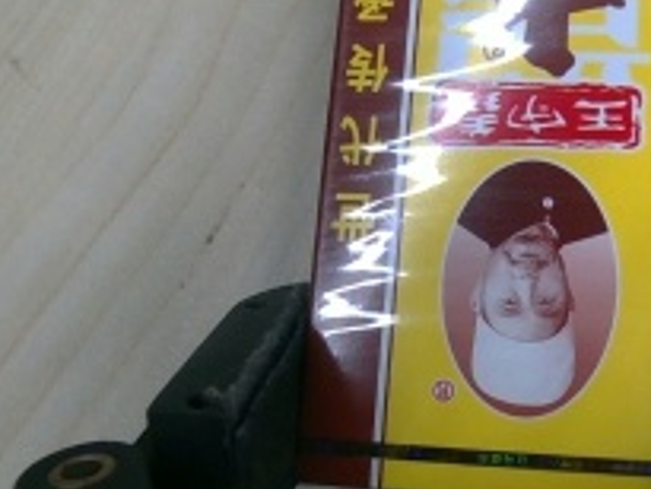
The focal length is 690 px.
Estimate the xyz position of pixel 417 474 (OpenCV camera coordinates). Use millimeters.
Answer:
(11, 27, 80)

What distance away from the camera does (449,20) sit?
0.093 m

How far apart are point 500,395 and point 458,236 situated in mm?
21

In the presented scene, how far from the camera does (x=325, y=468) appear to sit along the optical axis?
0.084 metres

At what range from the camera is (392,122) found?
9.3 centimetres

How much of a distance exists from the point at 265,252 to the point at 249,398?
0.053 m

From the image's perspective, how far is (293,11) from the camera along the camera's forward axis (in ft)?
0.437

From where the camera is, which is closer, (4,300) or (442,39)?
(442,39)

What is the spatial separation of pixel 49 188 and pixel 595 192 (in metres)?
0.101

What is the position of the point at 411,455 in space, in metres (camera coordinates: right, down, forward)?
(0.010, 0.025, 0.081)

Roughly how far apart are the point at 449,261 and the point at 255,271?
47 mm

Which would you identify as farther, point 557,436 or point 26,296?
point 26,296

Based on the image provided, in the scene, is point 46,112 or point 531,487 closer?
point 531,487

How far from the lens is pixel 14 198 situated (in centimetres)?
14.0

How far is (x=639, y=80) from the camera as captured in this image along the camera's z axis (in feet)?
0.271

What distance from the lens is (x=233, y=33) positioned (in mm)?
136

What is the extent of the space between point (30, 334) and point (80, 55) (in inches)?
2.10

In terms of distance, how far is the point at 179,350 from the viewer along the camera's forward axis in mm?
125

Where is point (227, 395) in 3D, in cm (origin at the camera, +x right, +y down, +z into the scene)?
(-0.9, 1.5, 7.1)

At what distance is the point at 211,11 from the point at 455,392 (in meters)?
0.091

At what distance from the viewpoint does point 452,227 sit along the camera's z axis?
0.087 meters
